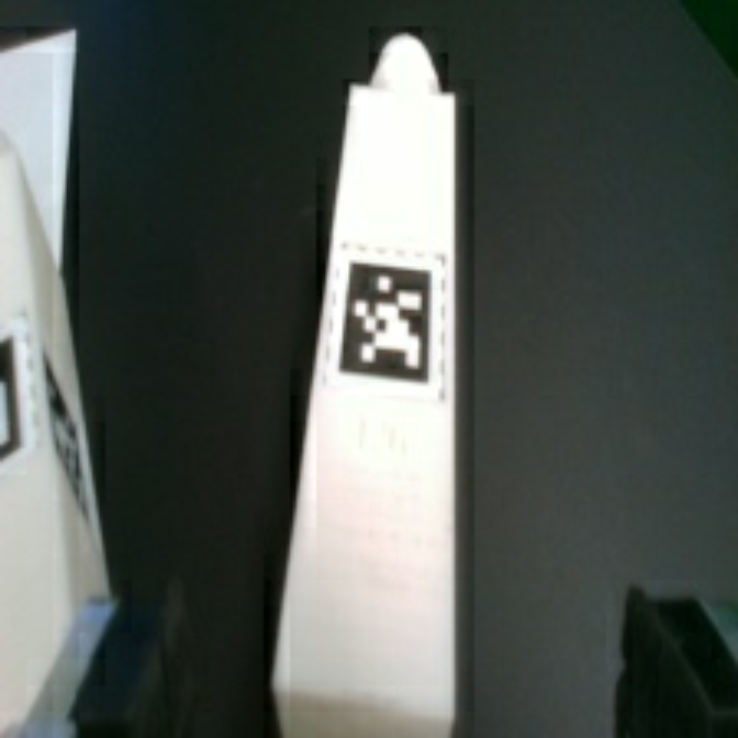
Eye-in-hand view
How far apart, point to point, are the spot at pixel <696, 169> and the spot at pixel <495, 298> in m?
0.085 meters

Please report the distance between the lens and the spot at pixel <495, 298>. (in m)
The depth is 0.164 meters.

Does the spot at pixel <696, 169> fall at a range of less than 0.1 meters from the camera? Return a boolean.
False

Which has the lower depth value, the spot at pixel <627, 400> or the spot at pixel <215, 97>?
It looks like the spot at pixel <627, 400> is nearer.

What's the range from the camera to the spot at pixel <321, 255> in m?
Somewhere near 0.171 meters.

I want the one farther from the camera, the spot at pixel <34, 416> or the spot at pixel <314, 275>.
The spot at pixel <314, 275> sits farther back.

